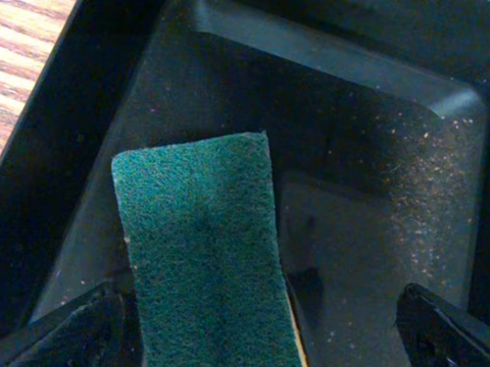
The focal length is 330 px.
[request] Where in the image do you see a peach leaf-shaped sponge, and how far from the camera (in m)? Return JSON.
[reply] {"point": null, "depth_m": null}
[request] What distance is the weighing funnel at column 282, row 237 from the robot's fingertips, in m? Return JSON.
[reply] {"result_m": null}
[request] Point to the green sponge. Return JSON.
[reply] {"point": [202, 254]}
